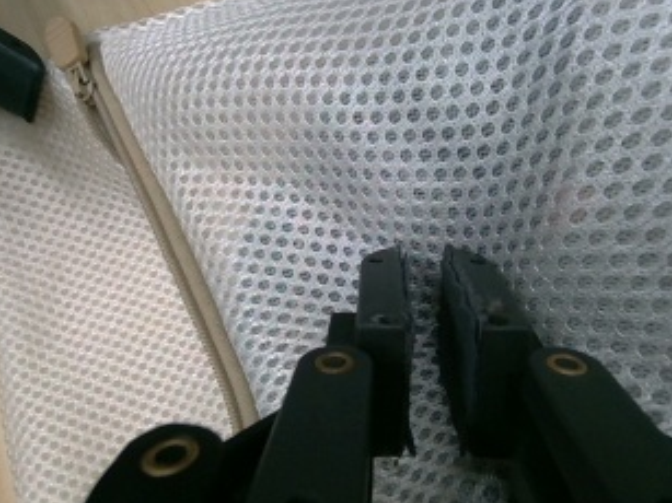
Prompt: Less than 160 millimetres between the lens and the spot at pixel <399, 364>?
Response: Yes.

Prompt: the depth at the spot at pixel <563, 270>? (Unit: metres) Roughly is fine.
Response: 0.09 metres.

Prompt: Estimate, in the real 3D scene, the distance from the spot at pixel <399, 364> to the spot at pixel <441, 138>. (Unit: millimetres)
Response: Around 67 millimetres, point to point.

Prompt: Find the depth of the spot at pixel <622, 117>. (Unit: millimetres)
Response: Maybe 78 millimetres.

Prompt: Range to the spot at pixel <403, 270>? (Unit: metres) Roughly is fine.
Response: The depth is 0.10 metres.

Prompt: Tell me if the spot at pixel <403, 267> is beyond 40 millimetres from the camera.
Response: Yes.

